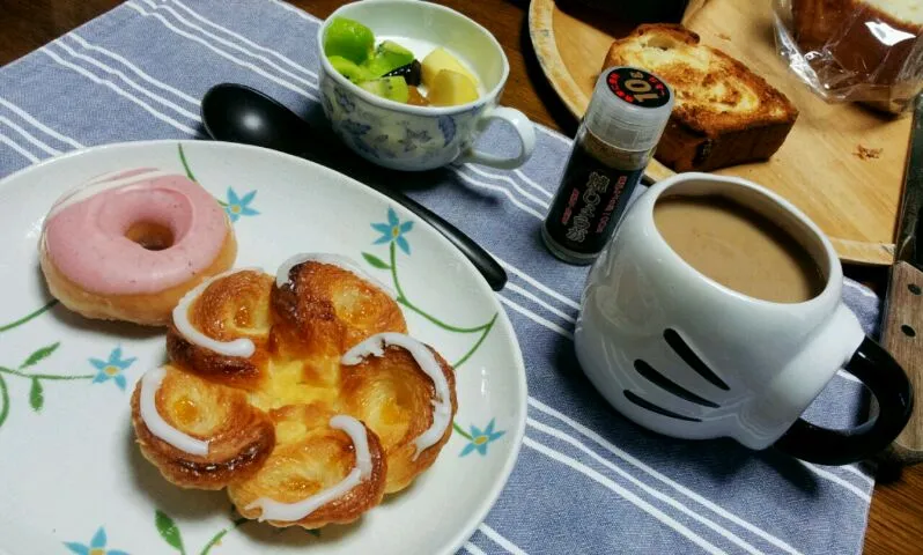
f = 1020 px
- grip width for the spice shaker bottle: 32 mm
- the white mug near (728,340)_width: 96 mm
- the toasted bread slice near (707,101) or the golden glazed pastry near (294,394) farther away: the toasted bread slice
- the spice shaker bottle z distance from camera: 448 mm
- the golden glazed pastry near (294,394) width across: 114 mm
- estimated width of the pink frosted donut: 73 mm
